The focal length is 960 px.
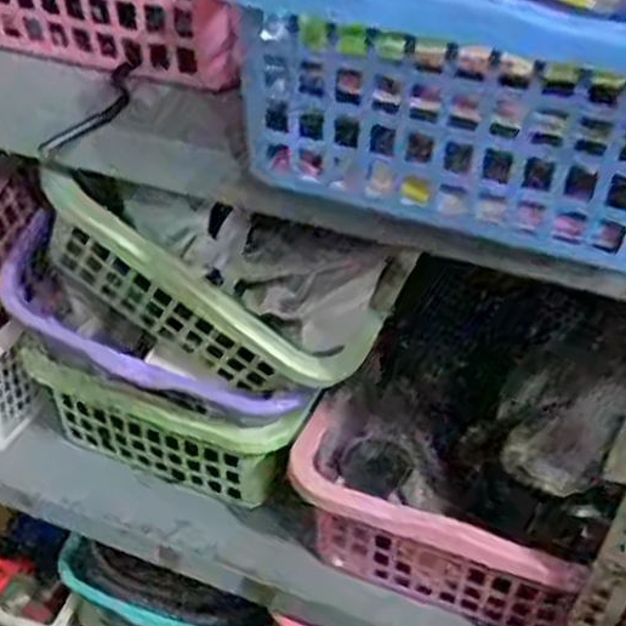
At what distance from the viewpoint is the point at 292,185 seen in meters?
0.628

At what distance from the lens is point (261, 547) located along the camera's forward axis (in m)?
0.975

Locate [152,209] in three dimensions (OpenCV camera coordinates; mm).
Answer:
(-132, -82, 791)

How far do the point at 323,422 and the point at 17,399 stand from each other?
1.172 ft

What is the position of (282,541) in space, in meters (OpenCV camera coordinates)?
(-0.033, 0.238, 0.986)

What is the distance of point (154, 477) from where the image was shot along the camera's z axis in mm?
1034

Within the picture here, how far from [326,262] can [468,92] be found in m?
0.280

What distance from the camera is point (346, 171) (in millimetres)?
599

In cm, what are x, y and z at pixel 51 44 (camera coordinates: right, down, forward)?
(-20.5, -20.6, 76.8)

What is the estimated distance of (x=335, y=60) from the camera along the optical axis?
1.835ft

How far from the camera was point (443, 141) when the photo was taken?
56.5cm

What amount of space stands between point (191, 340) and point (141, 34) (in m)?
0.278

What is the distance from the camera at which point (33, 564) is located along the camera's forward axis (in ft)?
4.489

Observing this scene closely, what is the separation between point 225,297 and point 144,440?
0.895 ft

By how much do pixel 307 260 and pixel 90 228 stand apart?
0.585 feet

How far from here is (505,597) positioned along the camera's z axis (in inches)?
34.15

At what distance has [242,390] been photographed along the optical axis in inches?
35.69
